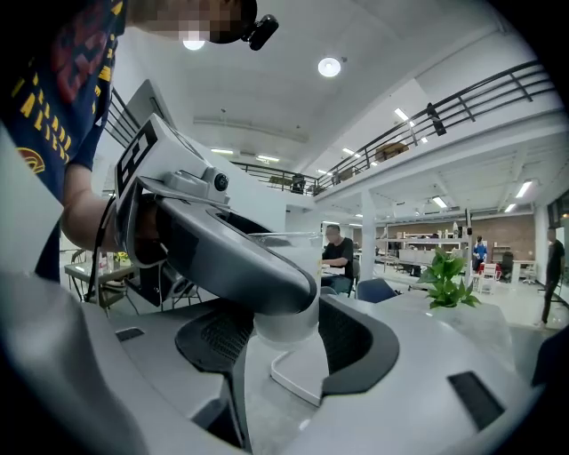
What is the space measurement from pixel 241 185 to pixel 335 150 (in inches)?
201.61

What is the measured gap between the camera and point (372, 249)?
106.41 inches

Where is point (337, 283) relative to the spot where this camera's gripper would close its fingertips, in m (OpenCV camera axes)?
(0.657, 0.634, 1.429)

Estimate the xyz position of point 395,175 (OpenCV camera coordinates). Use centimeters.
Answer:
(223.2, -108.3, 215.8)

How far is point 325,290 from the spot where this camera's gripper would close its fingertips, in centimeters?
68.6

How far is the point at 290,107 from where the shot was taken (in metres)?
4.19

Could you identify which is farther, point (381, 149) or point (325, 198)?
point (325, 198)

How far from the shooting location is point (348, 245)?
173.7 centimetres

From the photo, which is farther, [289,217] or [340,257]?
[289,217]

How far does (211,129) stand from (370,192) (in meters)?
6.85

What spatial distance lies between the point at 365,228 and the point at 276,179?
143.06 inches

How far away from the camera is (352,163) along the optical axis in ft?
11.88

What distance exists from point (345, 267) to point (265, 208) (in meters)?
2.15

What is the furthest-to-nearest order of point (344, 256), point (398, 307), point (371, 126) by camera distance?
point (371, 126) > point (344, 256) > point (398, 307)

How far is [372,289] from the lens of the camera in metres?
0.74

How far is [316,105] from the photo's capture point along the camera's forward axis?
3955 mm

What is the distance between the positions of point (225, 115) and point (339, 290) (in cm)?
695.2

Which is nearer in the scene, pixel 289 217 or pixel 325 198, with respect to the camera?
pixel 325 198

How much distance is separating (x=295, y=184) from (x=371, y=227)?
11.293 ft

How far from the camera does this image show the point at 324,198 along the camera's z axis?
15.310ft

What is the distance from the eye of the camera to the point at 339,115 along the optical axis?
363.7 cm

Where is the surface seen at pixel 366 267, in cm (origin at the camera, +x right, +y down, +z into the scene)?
(189.3, 90.9, 276.3)

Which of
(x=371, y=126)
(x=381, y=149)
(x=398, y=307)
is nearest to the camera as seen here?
(x=398, y=307)

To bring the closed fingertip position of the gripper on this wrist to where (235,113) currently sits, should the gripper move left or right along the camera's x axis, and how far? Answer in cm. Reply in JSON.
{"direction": "left", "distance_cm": 205.1}

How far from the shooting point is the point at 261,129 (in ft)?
17.15

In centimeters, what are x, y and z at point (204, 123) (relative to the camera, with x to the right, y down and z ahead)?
(-354.9, -460.0, 443.4)

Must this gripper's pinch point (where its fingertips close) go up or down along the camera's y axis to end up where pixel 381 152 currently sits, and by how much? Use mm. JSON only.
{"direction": "up", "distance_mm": 1957}
